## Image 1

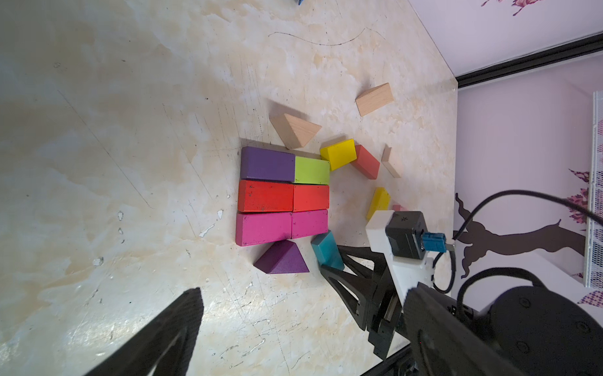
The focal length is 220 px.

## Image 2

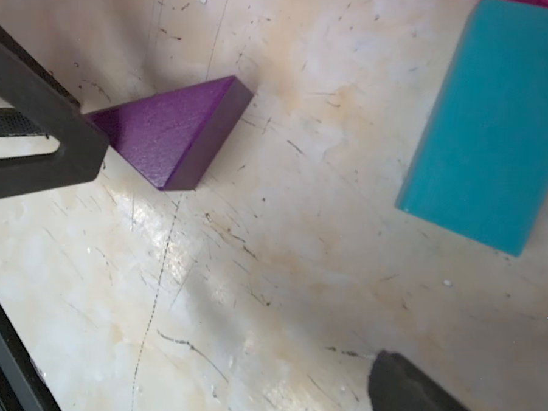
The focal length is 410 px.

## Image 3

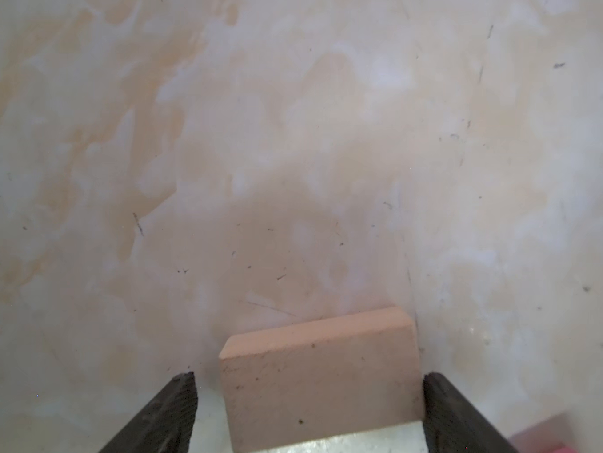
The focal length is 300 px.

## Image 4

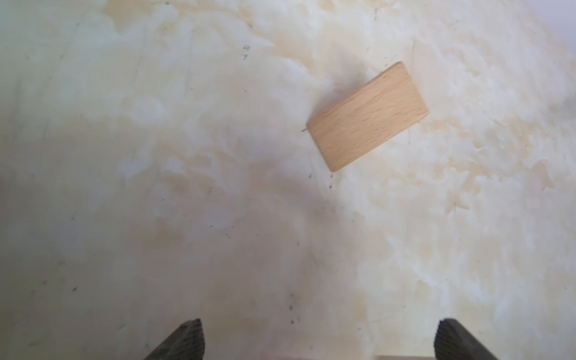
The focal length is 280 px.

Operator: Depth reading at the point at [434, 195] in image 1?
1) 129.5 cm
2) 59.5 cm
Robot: 2
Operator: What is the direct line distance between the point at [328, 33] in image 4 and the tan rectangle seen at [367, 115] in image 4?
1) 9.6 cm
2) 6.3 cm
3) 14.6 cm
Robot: 2
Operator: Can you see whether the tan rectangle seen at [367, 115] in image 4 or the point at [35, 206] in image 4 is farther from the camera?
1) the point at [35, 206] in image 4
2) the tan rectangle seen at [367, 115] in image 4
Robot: 2
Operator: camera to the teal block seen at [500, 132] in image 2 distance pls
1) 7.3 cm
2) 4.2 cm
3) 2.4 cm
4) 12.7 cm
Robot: 4
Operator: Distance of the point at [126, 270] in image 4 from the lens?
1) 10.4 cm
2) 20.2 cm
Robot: 1
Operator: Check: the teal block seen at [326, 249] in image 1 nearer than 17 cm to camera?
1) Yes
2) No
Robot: 2
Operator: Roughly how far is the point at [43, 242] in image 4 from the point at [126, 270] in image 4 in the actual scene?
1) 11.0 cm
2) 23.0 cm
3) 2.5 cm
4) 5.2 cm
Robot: 3
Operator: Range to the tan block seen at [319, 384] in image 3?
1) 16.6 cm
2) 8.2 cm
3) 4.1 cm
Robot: 2
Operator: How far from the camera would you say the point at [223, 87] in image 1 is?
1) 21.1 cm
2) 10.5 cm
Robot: 1
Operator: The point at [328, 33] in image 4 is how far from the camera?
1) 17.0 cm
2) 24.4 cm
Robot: 1
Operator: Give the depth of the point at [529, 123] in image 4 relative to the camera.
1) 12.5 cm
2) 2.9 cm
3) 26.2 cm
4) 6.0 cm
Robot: 3
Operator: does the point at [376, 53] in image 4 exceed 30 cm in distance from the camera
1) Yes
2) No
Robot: 2
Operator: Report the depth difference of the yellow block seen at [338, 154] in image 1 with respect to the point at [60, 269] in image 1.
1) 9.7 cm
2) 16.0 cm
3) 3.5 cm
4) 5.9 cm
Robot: 2
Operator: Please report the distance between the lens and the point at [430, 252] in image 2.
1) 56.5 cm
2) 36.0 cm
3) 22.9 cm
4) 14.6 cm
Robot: 4
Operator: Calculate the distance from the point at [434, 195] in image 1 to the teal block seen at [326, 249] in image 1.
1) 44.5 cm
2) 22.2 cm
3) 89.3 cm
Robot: 1
